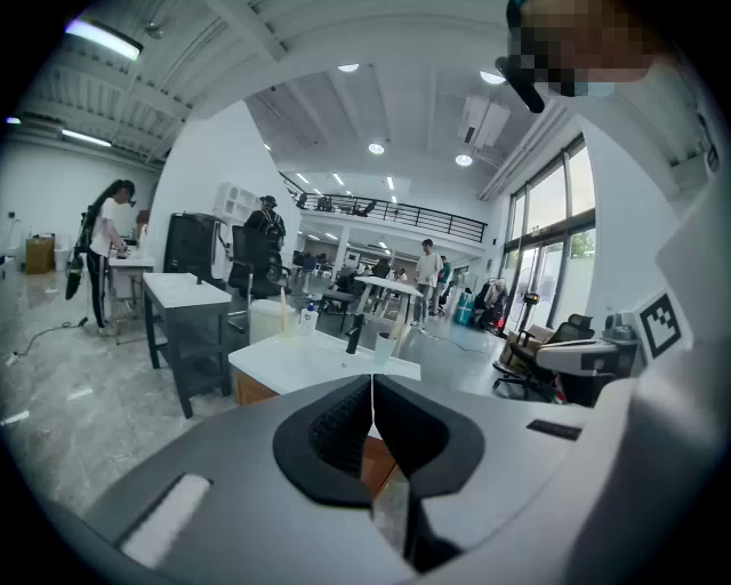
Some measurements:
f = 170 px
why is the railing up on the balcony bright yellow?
the balcony railing is actually black, not yellow.
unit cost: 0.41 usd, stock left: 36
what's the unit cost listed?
the unit cost is 0.41 usd.
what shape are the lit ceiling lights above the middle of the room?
round
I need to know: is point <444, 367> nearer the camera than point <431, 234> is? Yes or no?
yes
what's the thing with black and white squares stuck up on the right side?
a printed square marker
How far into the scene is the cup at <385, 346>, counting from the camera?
2 feet
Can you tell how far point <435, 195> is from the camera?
18 feet
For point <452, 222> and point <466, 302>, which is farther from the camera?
point <452, 222>
